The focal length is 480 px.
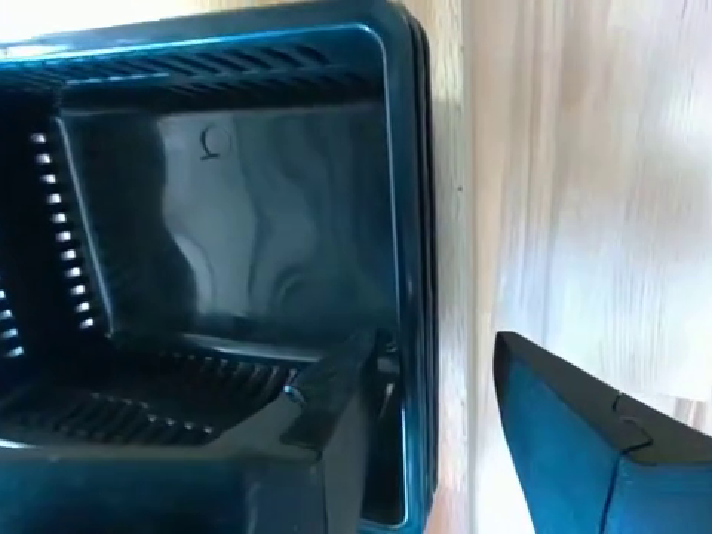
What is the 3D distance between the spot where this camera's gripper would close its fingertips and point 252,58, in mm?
94

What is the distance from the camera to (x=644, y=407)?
2.59 inches

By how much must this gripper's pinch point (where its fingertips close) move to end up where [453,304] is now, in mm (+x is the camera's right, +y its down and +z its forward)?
(21, -4, 94)

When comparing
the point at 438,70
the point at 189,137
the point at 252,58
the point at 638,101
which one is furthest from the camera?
the point at 189,137

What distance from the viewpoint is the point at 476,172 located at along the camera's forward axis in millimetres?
182

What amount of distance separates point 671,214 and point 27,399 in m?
0.25

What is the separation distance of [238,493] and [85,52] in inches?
5.21

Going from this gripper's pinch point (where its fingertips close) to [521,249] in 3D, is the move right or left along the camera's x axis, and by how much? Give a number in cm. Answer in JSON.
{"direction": "right", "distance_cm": 4.5}

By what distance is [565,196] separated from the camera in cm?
17.2

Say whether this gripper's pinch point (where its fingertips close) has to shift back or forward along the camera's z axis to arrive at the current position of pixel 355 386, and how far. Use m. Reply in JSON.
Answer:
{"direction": "back", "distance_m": 0.032}

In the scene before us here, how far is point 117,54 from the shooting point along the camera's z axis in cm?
12.8

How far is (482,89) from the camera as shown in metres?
0.17

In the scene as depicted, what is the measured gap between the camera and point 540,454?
0.256ft

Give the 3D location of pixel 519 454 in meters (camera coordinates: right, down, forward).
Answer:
(0.031, 0.035, 0.087)

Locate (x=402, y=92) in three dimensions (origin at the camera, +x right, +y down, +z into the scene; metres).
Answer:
(0.010, -0.037, 0.102)

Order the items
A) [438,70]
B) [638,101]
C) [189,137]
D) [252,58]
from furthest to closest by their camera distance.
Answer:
[189,137] → [438,70] → [638,101] → [252,58]

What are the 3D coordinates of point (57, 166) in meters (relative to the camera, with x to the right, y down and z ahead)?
(-0.133, -0.045, 0.227)

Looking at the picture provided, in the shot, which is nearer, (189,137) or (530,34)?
(530,34)

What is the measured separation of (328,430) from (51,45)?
0.424 feet

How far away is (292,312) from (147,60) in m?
0.11

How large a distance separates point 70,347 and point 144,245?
2.18 inches

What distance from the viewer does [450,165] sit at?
186mm

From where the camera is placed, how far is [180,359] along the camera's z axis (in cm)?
22.2

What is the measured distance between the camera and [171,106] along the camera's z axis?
204 mm

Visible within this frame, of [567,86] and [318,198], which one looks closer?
[567,86]

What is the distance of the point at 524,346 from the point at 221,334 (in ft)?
0.54
